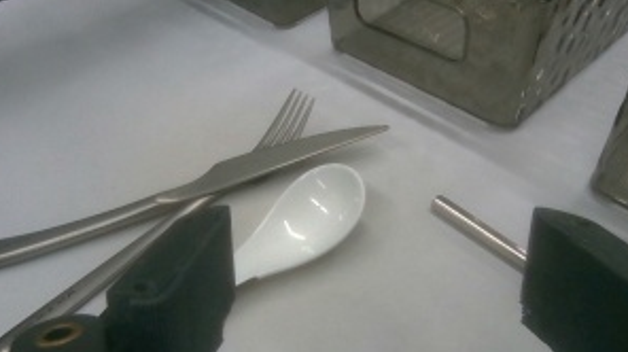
The object referred to as the spoon located at 310,219 is roughly 70 mm long.
Seen from the camera, the spoon located at 310,219 lies at a depth of 216 mm.
